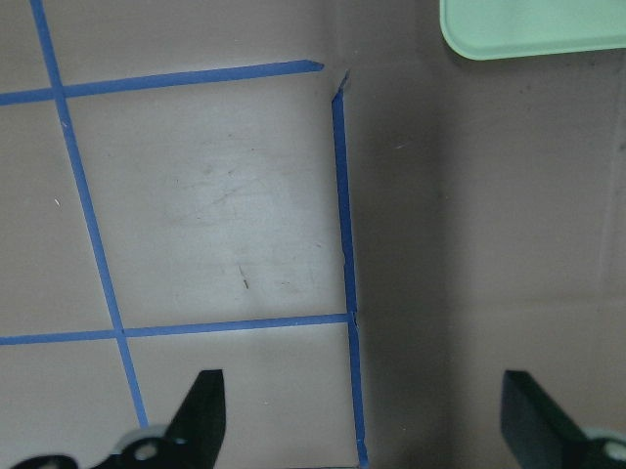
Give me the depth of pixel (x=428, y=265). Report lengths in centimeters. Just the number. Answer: 43.5
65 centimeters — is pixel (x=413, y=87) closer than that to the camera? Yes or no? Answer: yes
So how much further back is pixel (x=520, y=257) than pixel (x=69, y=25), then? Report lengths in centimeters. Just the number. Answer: 5.8
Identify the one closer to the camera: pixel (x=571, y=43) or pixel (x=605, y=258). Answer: pixel (x=571, y=43)
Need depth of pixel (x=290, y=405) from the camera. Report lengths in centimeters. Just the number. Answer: 49.0
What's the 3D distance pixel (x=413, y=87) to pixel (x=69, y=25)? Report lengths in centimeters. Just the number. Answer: 28.8
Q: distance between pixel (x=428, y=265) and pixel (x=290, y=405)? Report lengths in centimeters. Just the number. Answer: 21.2
